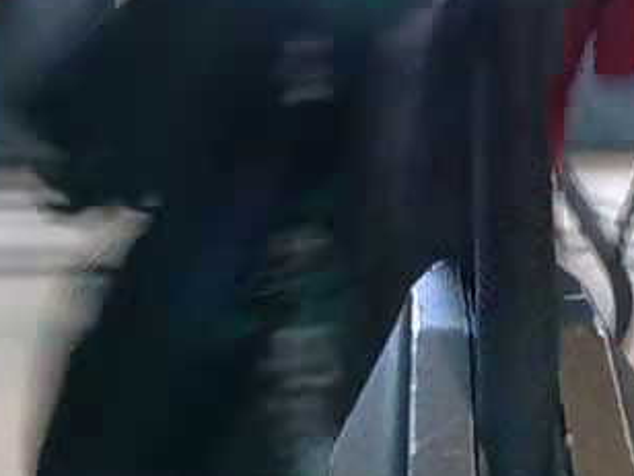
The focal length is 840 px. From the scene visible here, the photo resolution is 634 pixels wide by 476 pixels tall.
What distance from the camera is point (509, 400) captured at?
0.07m

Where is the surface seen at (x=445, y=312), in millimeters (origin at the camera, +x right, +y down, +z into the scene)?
(13, 8, 86)

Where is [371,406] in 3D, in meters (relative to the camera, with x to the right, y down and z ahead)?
(0.005, 0.016, 0.081)

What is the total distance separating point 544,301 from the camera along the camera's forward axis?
78 mm

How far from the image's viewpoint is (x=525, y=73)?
0.279ft

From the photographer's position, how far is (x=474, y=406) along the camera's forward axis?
75mm

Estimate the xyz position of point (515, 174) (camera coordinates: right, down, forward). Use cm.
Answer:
(2.0, -0.6, 8.2)

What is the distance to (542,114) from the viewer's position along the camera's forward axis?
0.09 m

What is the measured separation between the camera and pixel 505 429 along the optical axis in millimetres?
72

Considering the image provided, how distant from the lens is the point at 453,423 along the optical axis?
2.92 inches

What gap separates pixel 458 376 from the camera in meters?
0.08

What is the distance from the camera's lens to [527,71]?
3.35 inches
